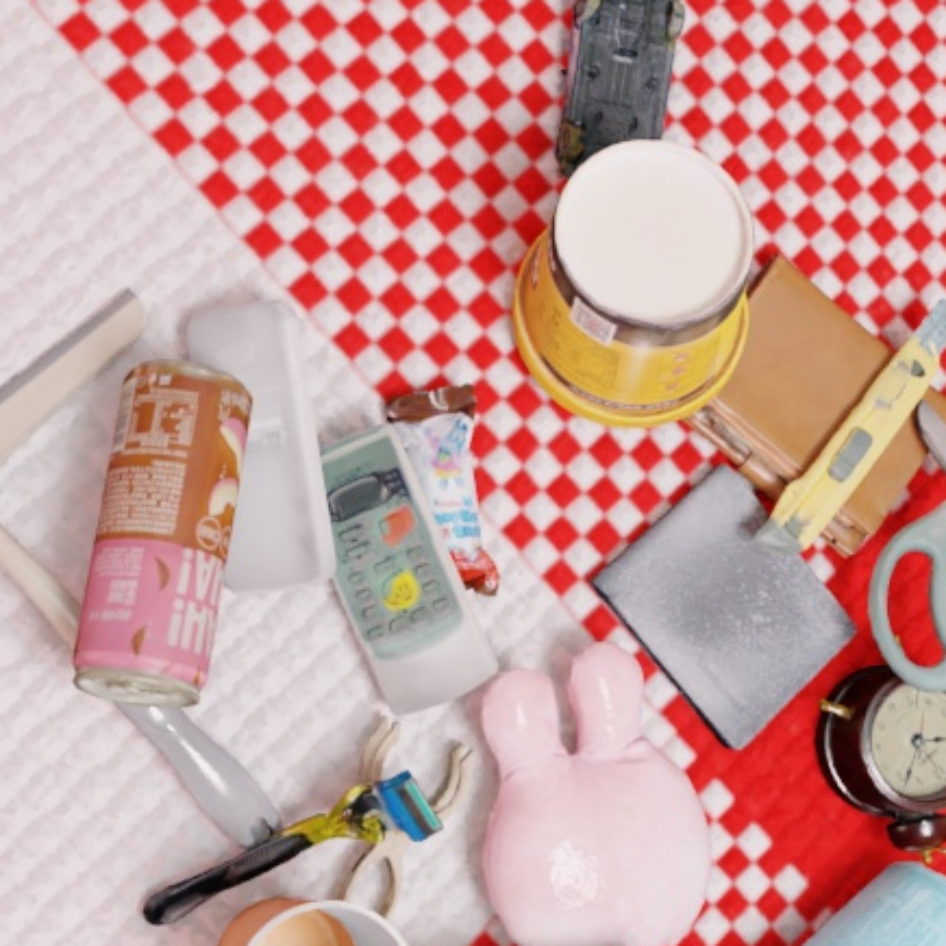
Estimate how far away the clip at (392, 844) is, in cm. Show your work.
Edges: (460, 739), (389, 915)
Real size parallel to the image plane ≈ 9.2 cm
Apparent size = √((460 − 389)² + (915 − 739)²) = 190 px
Focal length ≈ 2000 px
Depth = focal length × real size / apparent size = 2000 × 9.2 / 190 = 96.8 cm
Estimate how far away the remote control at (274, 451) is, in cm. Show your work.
Edges: (235, 301), (285, 588)
Real size parallel to the image plane ≈ 13.7 cm
Apparent size = √((285 − 235)² + (588 − 301)²) = 291 px
Depth = focal length × real size / apparent size = 2000 × 13.7 / 291 = 94.2 cm
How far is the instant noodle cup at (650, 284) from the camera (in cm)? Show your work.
Edges: (634, 138), (634, 427)
Real size parallel to the image plane ≈ 13.9 cm
Apparent size = 427 − 138 = 289 px
Depth = focal length × real size / apparent size = 2000 × 13.9 / 289 = 96.2 cm
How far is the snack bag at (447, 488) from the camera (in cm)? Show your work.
Edges: (445, 385), (471, 591)
Real size parallel to the image plane ≈ 10.2 cm
Apparent size = √((471 − 445)² + (591 − 385)²) = 208 px
Depth = focal length × real size / apparent size = 2000 × 10.2 / 208 = 98.1 cm
